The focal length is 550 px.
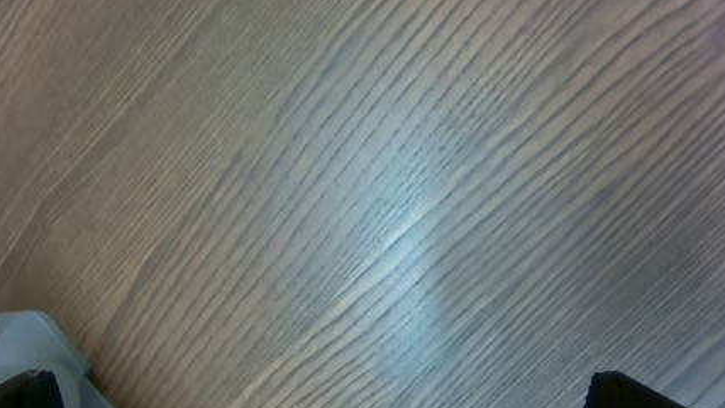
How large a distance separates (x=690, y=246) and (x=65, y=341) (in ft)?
1.42

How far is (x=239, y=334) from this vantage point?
0.38 metres

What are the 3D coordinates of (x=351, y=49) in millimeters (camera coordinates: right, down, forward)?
(-8, -103, 367)

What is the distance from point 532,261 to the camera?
0.34 meters

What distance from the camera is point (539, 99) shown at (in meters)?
0.34

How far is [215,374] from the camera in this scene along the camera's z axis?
1.262 feet

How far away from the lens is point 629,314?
328 mm

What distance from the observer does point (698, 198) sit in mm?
322

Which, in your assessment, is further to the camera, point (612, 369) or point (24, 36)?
point (24, 36)

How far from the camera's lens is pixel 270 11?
0.38 m

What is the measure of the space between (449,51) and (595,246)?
14.7 centimetres

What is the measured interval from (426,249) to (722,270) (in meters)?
0.16

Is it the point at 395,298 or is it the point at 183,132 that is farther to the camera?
the point at 183,132

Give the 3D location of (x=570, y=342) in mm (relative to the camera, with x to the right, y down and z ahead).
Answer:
(121, 82, 335)

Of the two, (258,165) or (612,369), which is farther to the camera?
(258,165)

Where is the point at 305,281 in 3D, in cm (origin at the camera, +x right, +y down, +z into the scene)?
(-3.9, 5.3, 37.1)

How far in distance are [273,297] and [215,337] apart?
5.4 centimetres

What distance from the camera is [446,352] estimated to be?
0.35m

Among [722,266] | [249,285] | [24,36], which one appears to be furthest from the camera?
[24,36]

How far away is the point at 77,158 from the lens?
414 mm

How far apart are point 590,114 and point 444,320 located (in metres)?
0.15

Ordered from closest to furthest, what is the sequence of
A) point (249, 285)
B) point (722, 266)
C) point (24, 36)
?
point (722, 266)
point (249, 285)
point (24, 36)

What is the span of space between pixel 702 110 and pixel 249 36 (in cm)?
28.4
